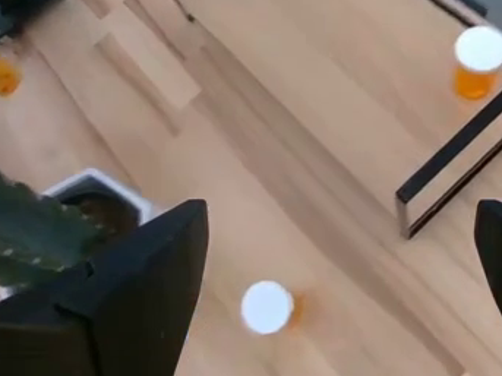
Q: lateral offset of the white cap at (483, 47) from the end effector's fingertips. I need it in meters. Right 0.148 m.
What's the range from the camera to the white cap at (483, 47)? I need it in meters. 0.413 m.
